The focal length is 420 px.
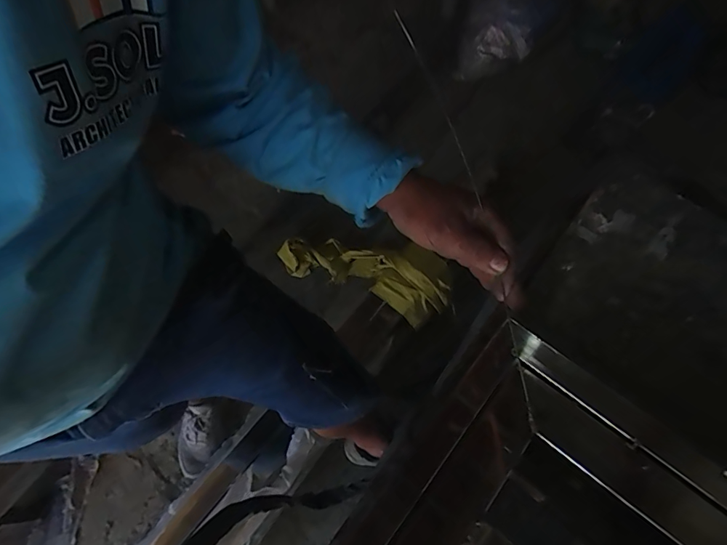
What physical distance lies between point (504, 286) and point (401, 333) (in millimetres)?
739

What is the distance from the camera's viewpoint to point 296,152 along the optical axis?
38.4 centimetres

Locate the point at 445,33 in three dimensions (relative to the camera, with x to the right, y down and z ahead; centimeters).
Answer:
(28.6, -82.8, 146.4)

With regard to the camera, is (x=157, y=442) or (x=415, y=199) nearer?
(x=415, y=199)

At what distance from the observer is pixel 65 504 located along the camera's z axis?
1.027 metres

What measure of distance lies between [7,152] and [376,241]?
3.193ft

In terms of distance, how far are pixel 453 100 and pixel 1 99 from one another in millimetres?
1545

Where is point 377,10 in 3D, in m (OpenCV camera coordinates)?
(0.061, -1.067, 1.720)

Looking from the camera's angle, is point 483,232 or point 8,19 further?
point 483,232

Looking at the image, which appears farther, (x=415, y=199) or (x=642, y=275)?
(x=642, y=275)

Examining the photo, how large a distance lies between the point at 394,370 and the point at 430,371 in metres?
0.097

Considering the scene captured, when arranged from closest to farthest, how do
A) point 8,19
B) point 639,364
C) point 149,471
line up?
point 8,19
point 639,364
point 149,471

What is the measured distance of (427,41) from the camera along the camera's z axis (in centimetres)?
154.5

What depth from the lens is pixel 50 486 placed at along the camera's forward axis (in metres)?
1.033

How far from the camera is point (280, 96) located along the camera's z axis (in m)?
0.373

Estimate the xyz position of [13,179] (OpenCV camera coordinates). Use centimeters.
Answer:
(-17.2, -4.6, 21.0)

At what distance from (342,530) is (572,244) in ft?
1.174

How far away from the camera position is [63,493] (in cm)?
103.4

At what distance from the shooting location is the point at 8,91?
0.189 m

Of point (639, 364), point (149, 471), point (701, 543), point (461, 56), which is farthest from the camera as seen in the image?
point (461, 56)

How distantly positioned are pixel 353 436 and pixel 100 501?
2.275ft

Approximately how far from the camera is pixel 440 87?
1568mm

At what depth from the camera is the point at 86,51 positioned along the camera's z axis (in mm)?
213
